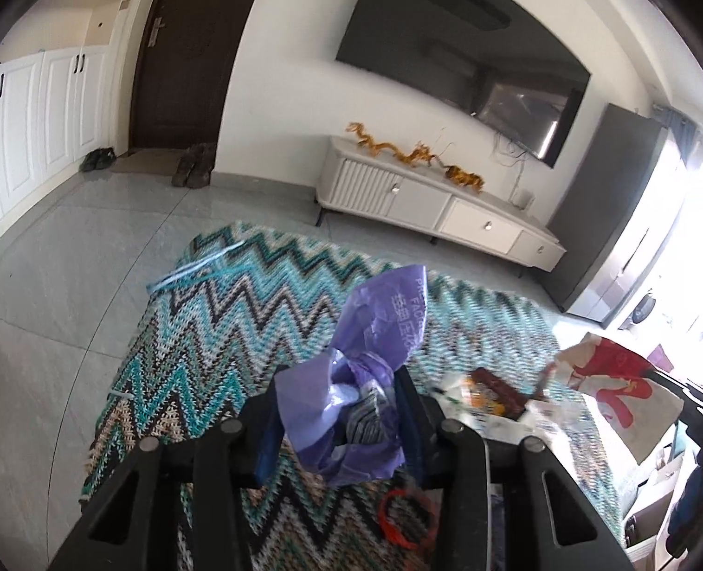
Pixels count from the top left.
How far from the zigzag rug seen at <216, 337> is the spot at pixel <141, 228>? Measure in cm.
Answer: approx. 115.0 centimetres
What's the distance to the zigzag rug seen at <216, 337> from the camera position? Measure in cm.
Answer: approx. 22.2 centimetres
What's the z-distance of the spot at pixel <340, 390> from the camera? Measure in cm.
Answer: approx. 8.9 centimetres
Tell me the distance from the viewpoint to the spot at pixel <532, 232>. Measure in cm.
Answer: approx. 160.6 centimetres
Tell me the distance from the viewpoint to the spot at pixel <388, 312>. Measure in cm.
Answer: approx. 12.3 centimetres
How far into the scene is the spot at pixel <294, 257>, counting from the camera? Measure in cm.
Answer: approx. 33.9 centimetres
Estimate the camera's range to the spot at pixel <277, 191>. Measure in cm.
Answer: approx. 149.8 centimetres
